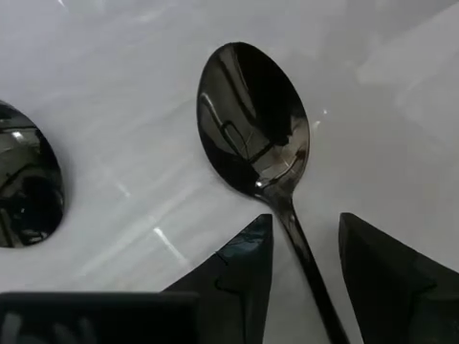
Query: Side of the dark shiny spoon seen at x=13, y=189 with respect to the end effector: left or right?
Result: Left.
